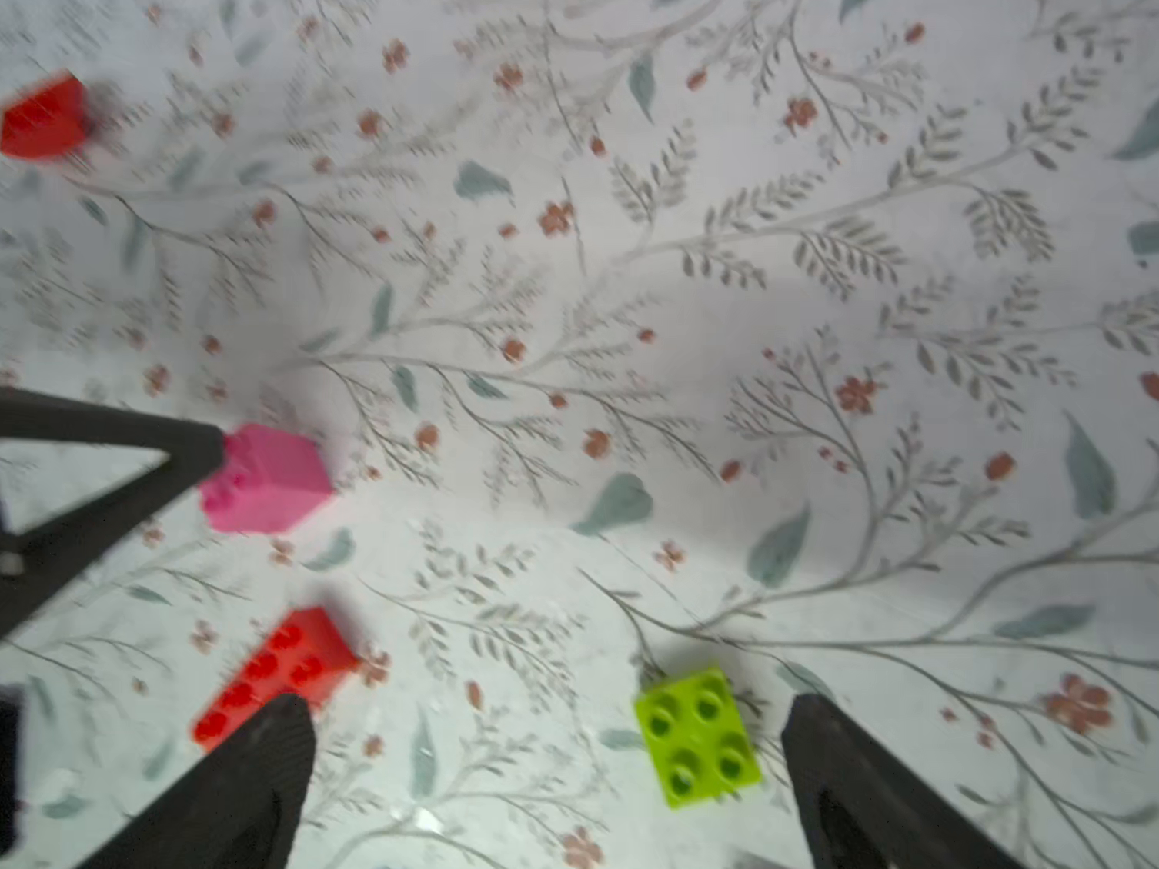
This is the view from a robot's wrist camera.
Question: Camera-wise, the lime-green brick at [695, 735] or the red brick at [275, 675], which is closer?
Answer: the lime-green brick

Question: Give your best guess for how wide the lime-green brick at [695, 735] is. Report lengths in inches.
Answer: 1.2 inches

